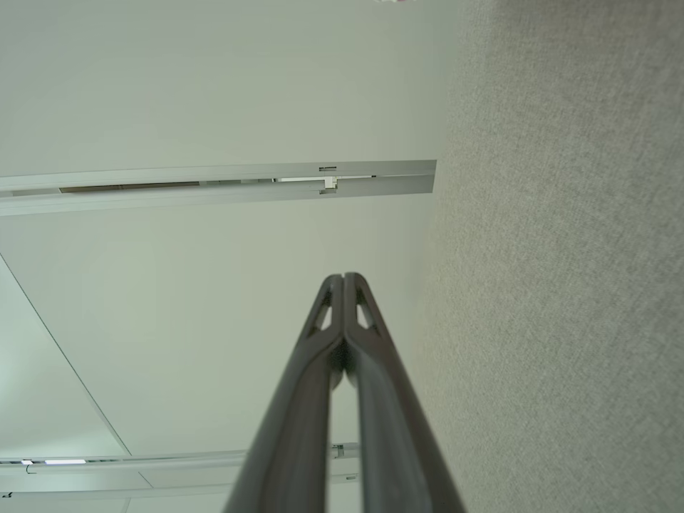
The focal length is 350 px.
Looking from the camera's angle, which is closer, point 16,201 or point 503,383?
point 503,383

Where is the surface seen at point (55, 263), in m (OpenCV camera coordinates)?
(-0.630, 0.015, 0.741)

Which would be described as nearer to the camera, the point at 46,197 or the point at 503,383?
the point at 503,383

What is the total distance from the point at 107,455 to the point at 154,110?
1.18m

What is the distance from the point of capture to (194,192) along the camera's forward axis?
0.69 meters

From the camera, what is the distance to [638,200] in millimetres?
143

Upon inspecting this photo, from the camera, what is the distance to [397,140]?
2.282ft

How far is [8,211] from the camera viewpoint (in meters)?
0.65

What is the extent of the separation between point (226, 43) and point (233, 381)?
2.823ft

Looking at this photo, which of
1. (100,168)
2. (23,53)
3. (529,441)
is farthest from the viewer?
(100,168)

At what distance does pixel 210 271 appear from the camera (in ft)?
2.64

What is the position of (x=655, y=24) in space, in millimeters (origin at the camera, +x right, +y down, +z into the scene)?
(119, -88, 130)

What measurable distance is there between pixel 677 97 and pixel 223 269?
79.5 cm

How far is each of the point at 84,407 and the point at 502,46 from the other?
1.31m

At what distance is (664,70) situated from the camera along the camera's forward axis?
12.8 centimetres

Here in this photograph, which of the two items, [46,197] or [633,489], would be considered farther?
[46,197]

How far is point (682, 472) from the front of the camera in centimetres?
13.2

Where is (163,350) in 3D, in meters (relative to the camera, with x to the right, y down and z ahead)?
(-0.475, 0.250, 0.920)

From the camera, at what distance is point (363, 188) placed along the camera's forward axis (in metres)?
0.75

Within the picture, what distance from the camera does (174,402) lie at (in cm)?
104.5

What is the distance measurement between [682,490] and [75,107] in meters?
0.85

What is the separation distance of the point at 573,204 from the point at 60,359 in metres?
1.16

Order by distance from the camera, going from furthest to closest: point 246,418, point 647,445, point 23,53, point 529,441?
1. point 246,418
2. point 23,53
3. point 529,441
4. point 647,445
